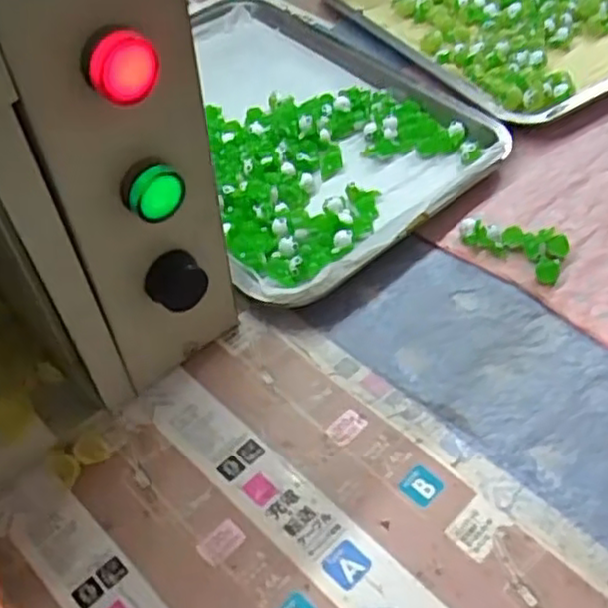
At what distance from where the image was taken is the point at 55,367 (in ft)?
1.413

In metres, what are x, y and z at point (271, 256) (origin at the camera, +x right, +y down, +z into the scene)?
(-0.023, -0.033, 0.499)

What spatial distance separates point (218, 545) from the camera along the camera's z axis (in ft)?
1.252

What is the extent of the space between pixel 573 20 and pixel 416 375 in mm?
424

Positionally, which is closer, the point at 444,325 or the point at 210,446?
the point at 210,446

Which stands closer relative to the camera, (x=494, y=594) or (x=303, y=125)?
(x=494, y=594)

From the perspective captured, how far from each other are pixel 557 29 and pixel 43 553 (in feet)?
1.992

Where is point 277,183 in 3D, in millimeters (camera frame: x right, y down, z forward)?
(-20, -91, 535)

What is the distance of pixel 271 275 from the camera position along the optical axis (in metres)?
0.482

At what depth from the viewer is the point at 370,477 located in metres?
0.400

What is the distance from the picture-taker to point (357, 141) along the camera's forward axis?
0.583 metres

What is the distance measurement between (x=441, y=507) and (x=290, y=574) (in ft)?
0.288

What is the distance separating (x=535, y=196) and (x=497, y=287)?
97 mm

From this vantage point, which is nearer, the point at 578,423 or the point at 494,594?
the point at 494,594

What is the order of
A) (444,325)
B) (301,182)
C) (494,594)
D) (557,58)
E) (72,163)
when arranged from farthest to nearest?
(557,58) → (301,182) → (444,325) → (494,594) → (72,163)

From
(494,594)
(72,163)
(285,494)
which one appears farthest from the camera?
(285,494)

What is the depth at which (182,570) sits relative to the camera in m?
0.375

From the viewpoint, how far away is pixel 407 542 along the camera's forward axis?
1.232ft

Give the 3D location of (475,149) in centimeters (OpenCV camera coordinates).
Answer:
(13.6, -12.2, 55.6)

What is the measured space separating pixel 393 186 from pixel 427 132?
2.50 inches

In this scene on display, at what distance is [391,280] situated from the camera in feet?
1.604

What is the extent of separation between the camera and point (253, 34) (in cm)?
67.4

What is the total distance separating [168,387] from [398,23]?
0.446m
